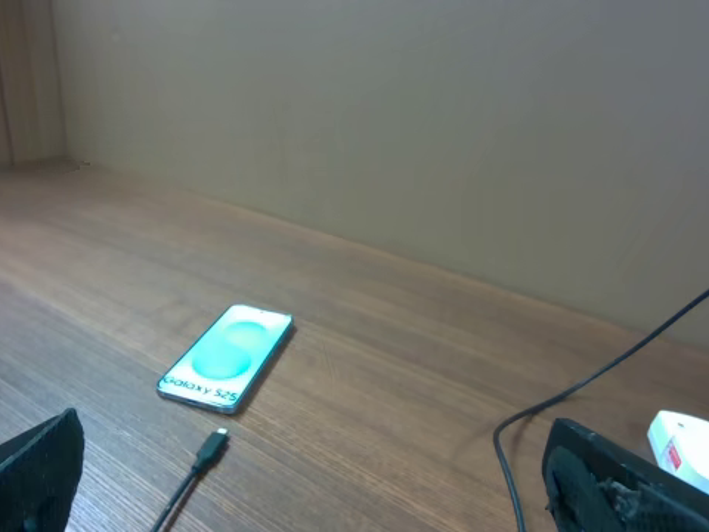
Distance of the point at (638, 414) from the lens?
427 millimetres.
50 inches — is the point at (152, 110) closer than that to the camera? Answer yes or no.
Yes.
